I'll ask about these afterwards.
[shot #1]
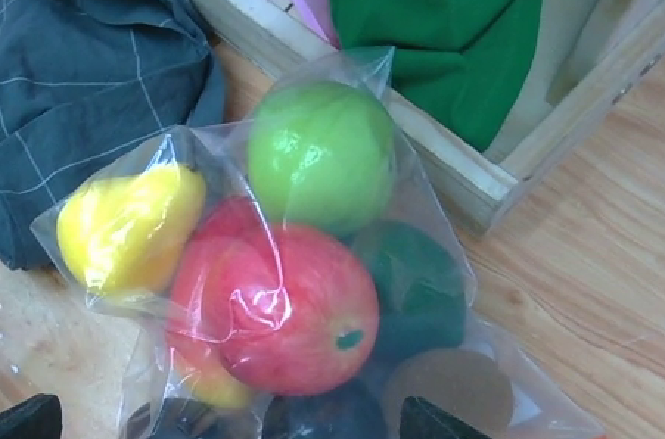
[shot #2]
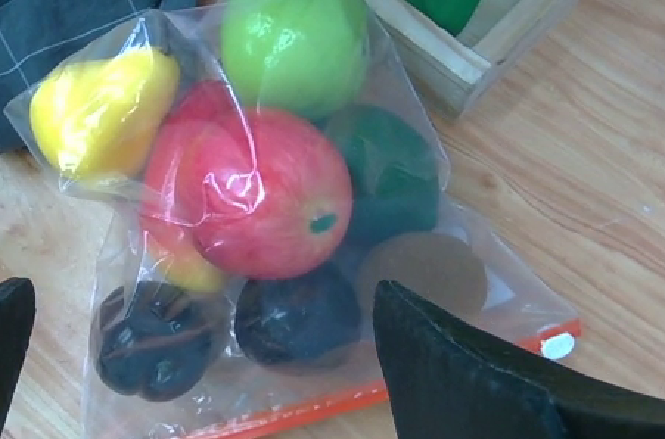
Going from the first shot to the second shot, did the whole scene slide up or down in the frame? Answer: Up
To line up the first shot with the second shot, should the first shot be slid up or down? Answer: Up
